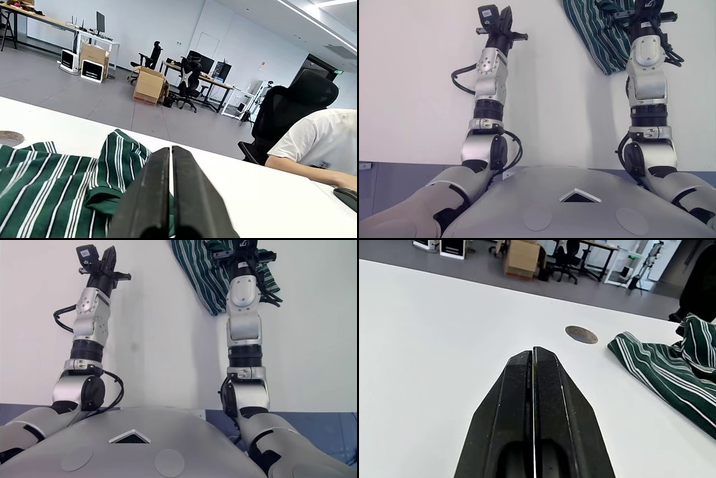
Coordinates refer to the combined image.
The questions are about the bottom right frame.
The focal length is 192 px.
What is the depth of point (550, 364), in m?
0.07
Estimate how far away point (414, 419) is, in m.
0.16
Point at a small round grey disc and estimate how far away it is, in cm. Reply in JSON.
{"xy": [581, 335], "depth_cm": 35.0}
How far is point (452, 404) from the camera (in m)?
0.18
